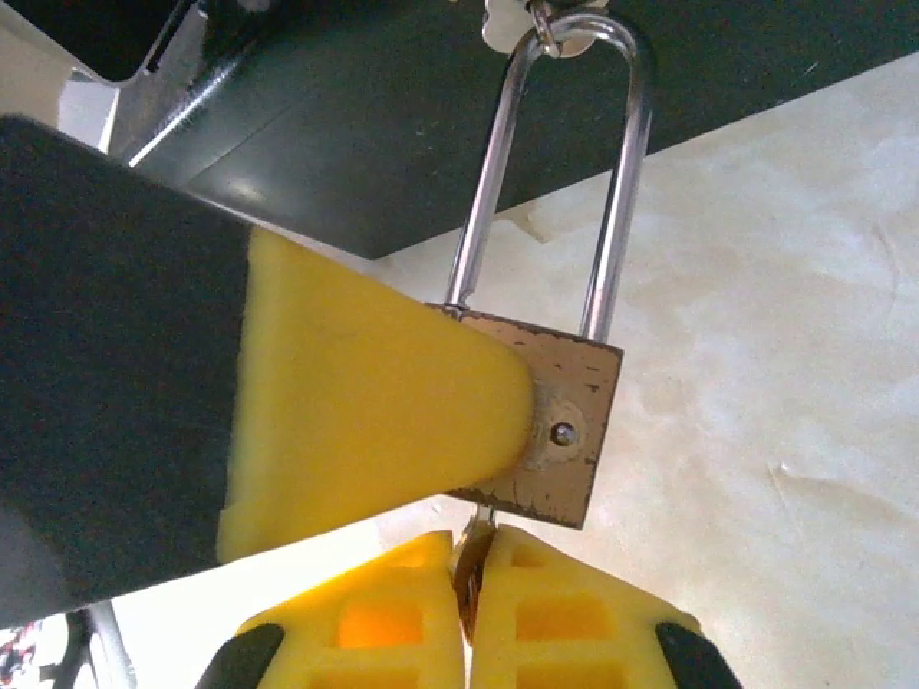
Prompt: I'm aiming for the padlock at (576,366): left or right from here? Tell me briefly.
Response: Confirmed: right.

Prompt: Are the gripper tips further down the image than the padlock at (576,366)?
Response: Yes.

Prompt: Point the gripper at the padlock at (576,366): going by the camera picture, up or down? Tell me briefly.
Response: Up in the wrist-cam view.

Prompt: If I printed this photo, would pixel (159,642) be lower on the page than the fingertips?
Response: Yes.

